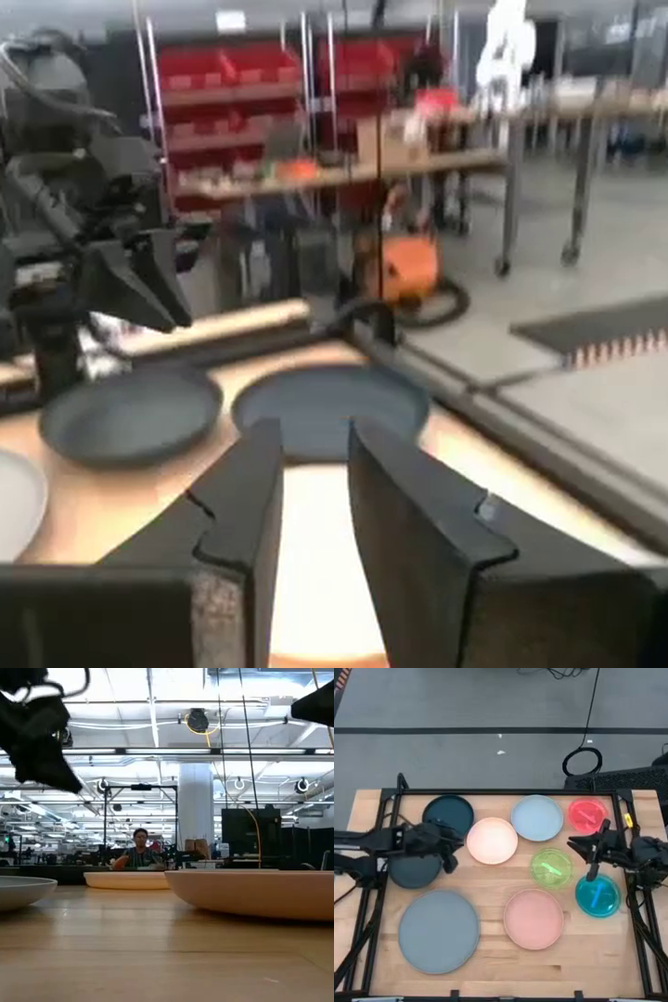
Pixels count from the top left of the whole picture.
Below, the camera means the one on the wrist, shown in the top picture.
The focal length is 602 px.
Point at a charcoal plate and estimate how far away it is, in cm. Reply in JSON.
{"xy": [130, 413], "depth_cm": 62.1}
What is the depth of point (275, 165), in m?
3.11
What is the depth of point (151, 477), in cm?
52.2
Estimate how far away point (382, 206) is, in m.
2.98
